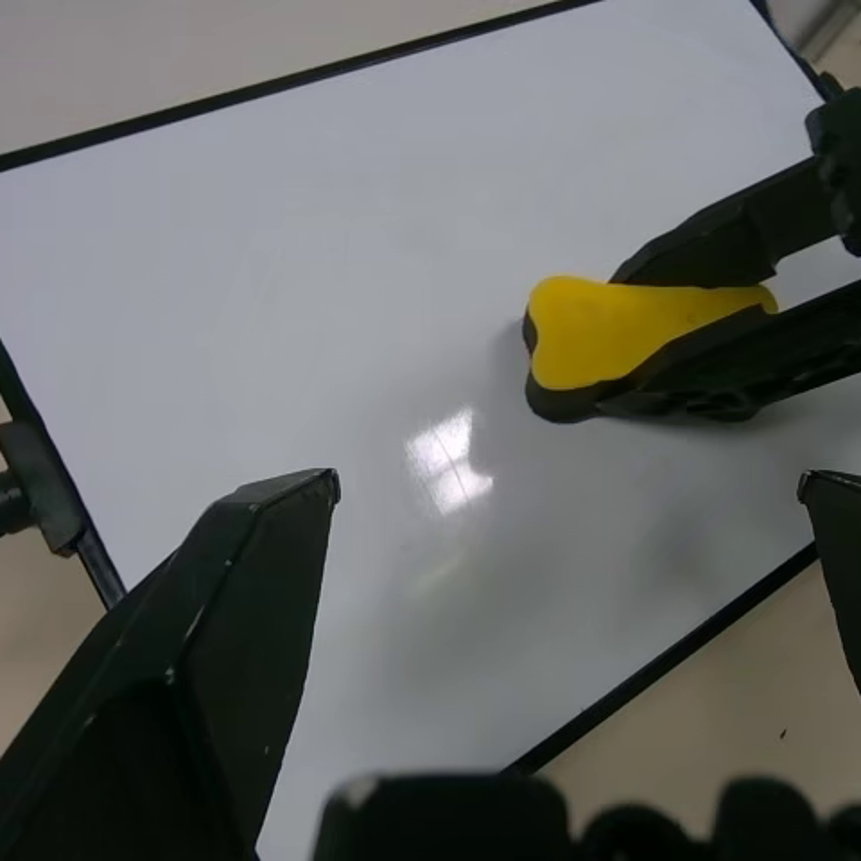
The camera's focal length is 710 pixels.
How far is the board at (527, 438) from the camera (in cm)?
19.2
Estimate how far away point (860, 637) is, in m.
0.090
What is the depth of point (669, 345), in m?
0.162
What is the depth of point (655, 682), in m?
0.167
